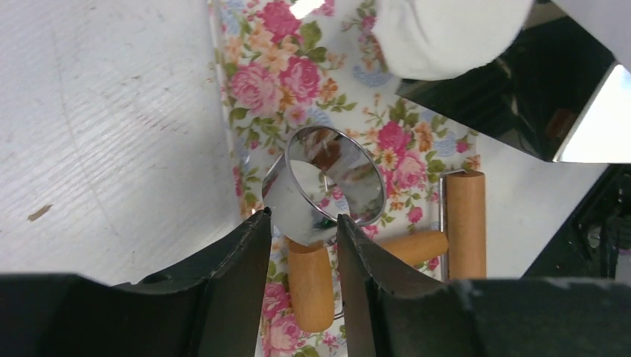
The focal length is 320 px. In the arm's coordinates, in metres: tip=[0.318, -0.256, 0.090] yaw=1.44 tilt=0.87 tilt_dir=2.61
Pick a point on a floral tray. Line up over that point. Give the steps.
Floral tray: at (303, 74)
Spot straight below the gripper: (298, 217)
Error right in the image ~ 0.031 m
Error up in the image ~ 0.083 m
Image right, in the arm's axes = (cos(yaw), sin(yaw)) = (cos(1.44), sin(1.44)) = (0.130, 0.991)
Image up, in the arm's axes = (-sin(yaw), cos(yaw)) = (-0.991, 0.130)
Move = error right * image right + error up * image up = 0.031 * (0.130, 0.991) + 0.083 * (-0.991, 0.130) = (-0.078, 0.042) m
Target = tip + move = (0.318, -0.256) + (-0.078, 0.042) = (0.240, -0.214) m
Length of the move = sqrt((-0.078)**2 + 0.042**2) = 0.089 m
Lined up already (within 0.02 m)? 0.089 >= 0.02, so no
